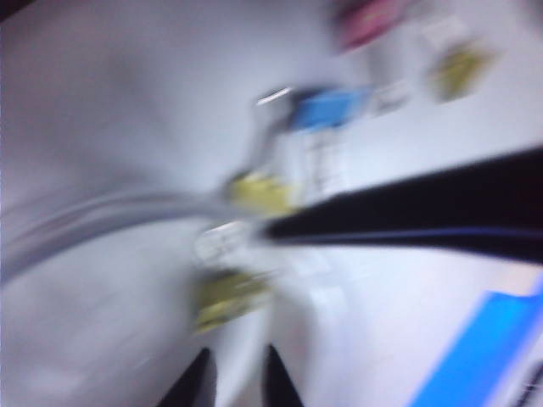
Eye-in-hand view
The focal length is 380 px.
How far away does pixel [500, 27] sit from the point where this was shot?
=> 19.9 cm
Guess how far pixel [358, 25] is from the lens.
=> 14.9 cm
camera distance: pixel [355, 70] less than pixel [120, 166]? Answer yes or no.
=> no
What distance is pixel [39, 335] from the camera at?
=> 12.2 cm
How far away does pixel [81, 133] sit from the point where this was shot?
=> 11.7 cm
i need the depth for pixel [5, 339]
=> 11.7 cm
how far between pixel [39, 335] and pixel [120, 166]
=> 5.9 cm
